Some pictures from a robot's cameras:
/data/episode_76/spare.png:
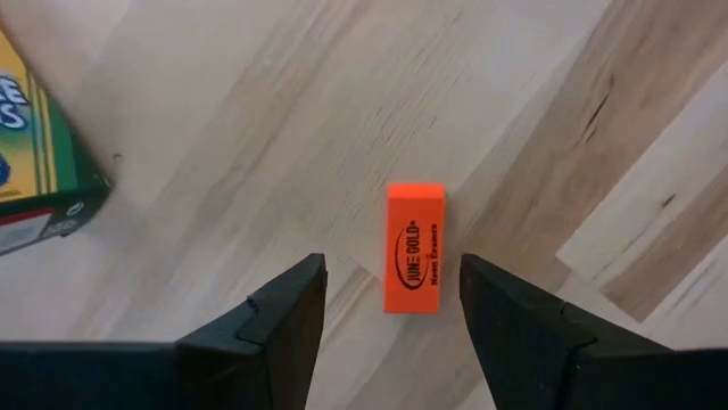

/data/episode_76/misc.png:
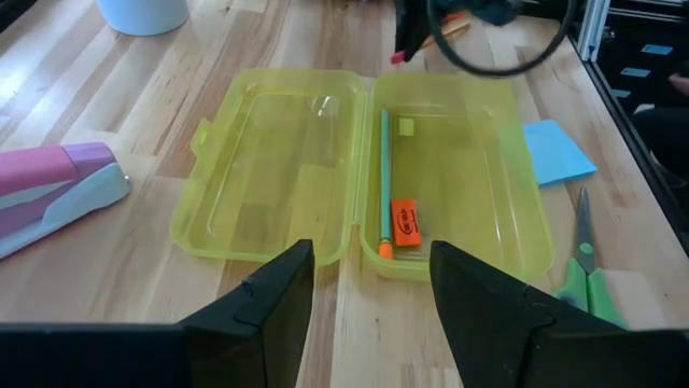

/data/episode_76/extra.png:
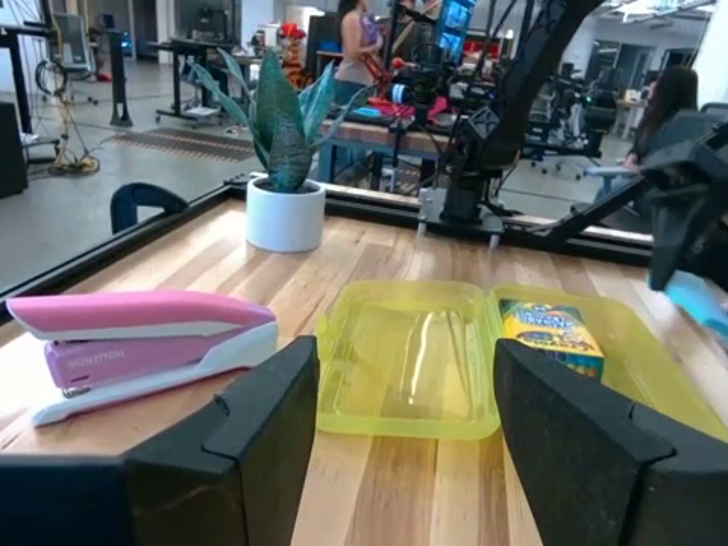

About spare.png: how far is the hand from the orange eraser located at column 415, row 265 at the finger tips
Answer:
18 millimeters
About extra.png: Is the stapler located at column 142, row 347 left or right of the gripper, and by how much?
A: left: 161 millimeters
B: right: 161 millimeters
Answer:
A
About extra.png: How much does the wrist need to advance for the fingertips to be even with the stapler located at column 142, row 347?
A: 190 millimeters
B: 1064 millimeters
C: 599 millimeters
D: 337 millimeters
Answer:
A
